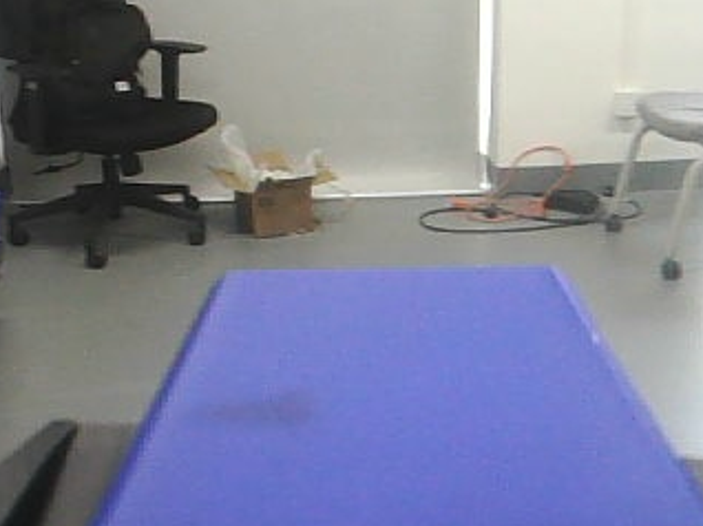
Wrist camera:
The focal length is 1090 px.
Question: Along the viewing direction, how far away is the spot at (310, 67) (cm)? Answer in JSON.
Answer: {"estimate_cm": 375}

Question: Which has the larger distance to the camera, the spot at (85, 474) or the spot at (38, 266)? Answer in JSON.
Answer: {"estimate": "spot at (38, 266)"}

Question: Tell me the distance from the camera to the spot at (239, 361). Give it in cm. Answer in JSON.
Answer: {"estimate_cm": 10}

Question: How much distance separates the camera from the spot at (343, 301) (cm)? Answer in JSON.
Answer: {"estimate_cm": 11}

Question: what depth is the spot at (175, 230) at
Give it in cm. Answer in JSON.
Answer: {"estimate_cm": 354}

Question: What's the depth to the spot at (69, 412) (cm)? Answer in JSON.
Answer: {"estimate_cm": 237}

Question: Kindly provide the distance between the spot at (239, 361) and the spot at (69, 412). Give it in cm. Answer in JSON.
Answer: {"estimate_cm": 237}

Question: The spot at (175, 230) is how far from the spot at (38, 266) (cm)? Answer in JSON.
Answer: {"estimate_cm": 47}

